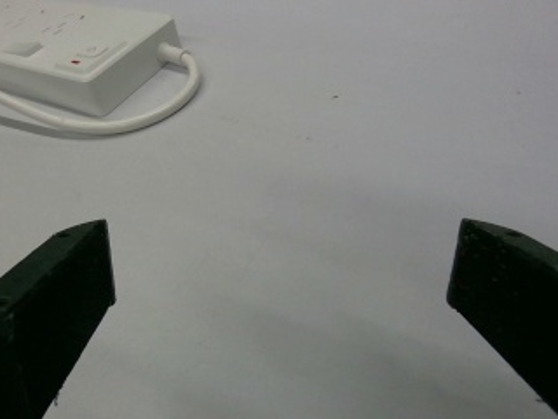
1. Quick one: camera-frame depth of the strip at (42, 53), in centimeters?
22.7 cm from the camera.
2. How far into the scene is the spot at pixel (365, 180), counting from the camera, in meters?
Around 0.174 m.
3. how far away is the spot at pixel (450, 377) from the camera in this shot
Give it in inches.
Depth: 4.7 in.
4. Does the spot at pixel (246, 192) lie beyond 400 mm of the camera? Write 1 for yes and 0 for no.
0
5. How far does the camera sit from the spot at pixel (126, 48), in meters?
The depth is 0.222 m.
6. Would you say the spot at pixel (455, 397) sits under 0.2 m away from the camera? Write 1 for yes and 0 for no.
1
